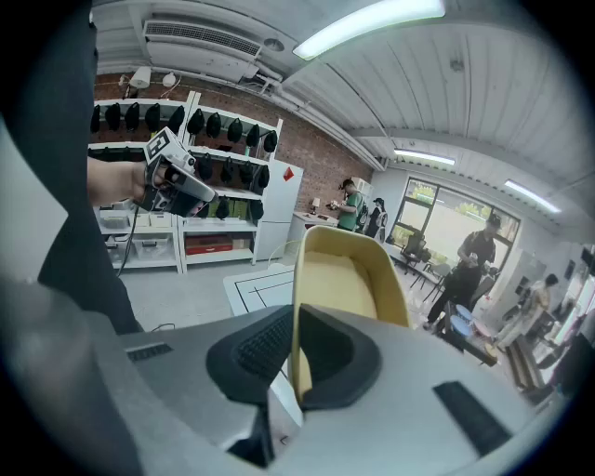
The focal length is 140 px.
Input: Along the viewing direction, how far away is the tan container at pixel column 348, row 280? [metres] Return JSON.
Output: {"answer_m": 0.15}
Input: Measure pixel column 354, row 271 to pixel column 257, row 205, straight line. [metres] Return JSON.
Output: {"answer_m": 1.65}
Input: Work out how far pixel column 178, row 290 is from the camera's viewpoint. [metres] Return JSON.
Output: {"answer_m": 1.21}
Input: Find the distance between pixel column 257, row 205 and the camera. [metres] Return JSON.
Output: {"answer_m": 1.66}
Input: Give me the depth of pixel column 354, row 271. [metres] Return JSON.
Output: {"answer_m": 0.16}
Input: Tell me the distance from the viewpoint to pixel column 330, row 207. [metres] Return JSON.
Output: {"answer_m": 2.11}
Input: Quick one: pixel column 344, row 170 or pixel column 380, row 196, which is farther out from the camera? Return JSON.
Output: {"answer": "pixel column 380, row 196"}
